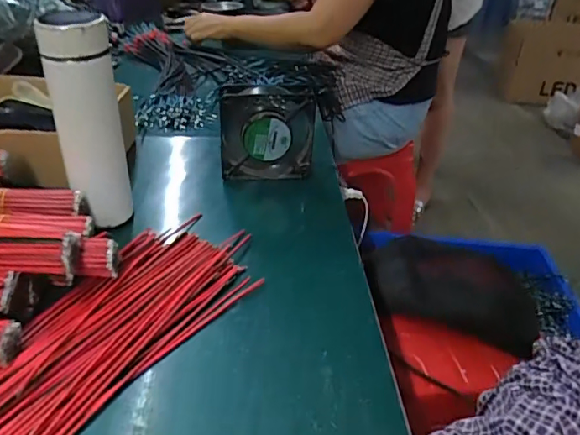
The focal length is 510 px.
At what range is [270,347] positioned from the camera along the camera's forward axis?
17.17 inches

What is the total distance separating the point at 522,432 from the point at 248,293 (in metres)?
0.255

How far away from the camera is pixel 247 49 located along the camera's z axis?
127.6cm

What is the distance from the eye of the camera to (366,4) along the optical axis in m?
1.274

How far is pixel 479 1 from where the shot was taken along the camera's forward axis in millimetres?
1579

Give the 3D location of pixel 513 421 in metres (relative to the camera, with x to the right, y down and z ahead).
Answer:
(0.136, 0.124, 0.319)

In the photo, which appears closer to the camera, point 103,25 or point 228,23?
point 103,25

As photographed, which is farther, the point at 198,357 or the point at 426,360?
the point at 426,360

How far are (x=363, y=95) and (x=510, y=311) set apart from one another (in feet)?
2.187

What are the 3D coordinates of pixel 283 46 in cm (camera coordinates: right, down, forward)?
(-1.7, -42.3, 124.3)

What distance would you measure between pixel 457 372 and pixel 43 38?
64.9 centimetres

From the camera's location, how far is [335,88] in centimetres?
123.0

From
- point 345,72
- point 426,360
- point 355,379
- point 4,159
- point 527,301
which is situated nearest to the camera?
point 355,379

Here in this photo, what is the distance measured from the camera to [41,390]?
1.223 ft

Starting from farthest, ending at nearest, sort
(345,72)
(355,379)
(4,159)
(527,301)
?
(345,72), (527,301), (4,159), (355,379)

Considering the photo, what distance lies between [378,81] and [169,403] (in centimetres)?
103.0

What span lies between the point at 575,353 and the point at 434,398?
34.7cm

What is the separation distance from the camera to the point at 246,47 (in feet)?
4.243

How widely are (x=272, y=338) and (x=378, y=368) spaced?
92 millimetres

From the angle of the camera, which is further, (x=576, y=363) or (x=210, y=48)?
(x=210, y=48)

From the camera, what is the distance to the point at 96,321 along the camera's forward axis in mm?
425

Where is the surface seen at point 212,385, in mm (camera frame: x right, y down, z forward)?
(-61, 132, 399)

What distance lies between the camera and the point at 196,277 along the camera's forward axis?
0.496 m
